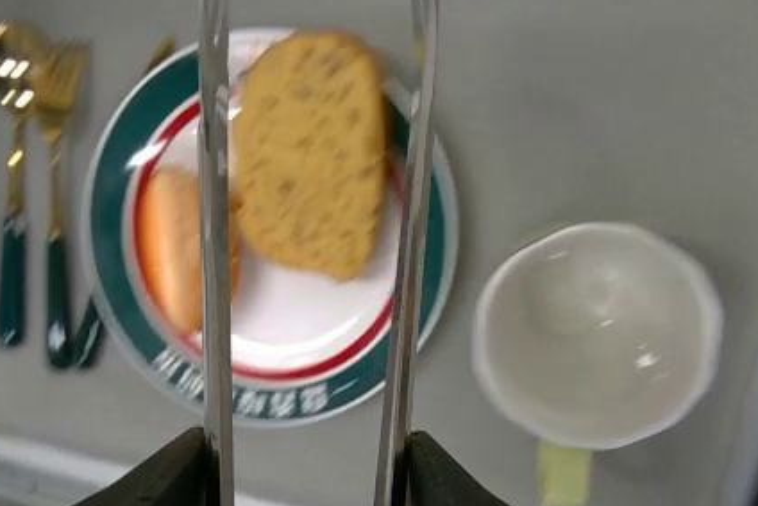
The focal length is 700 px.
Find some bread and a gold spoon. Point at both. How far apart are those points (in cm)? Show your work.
Bread: at (311, 104), depth ≈ 32.2 cm
Gold spoon: at (15, 45), depth ≈ 38.0 cm
Offset in the image plane ≈ 17.3 cm
Depth offset = 38.0 - 32.2 = 5.8 cm
Total distance = √(offset in the image plane² + depth offset²) = √(17.3² + 5.8²) = 18.2 cm
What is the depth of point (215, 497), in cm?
14.2
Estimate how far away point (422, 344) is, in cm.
36.4
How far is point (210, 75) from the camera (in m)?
0.35
